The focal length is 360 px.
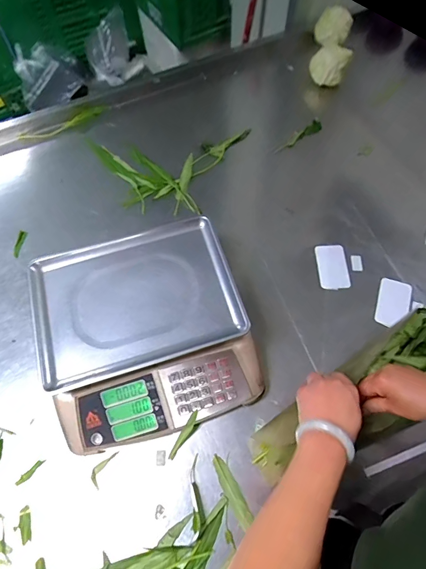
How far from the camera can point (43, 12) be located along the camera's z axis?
1285 millimetres

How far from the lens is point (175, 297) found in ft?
2.069

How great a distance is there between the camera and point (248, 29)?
1046mm

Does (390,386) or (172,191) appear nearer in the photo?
(390,386)

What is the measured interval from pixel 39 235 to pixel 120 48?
1054 mm

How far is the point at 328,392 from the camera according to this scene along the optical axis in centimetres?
48.1

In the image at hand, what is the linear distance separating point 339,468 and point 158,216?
0.593 metres

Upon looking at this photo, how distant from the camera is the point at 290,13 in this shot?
974 millimetres

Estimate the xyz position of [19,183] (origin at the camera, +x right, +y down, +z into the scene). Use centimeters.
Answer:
(-44.7, -23.3, 83.7)

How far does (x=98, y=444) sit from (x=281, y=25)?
45.49 inches

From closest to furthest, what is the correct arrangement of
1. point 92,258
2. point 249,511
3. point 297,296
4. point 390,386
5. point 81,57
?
point 390,386, point 249,511, point 92,258, point 297,296, point 81,57

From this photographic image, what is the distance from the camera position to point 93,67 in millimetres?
1504

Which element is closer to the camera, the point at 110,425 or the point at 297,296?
the point at 110,425

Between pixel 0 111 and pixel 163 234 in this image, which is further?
pixel 0 111

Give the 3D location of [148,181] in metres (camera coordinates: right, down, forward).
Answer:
(-0.149, -0.238, 0.839)

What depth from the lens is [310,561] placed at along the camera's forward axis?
325mm

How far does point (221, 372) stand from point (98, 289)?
0.850ft

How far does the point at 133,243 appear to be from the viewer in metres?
0.686

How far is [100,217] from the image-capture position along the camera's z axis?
2.640 ft

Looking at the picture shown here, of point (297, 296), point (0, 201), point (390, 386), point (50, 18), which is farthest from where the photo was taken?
point (50, 18)

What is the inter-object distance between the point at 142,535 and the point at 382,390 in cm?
42.6

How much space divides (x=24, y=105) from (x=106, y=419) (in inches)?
60.55

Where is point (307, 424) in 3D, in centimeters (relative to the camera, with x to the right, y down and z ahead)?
(12.0, 17.8, 45.8)
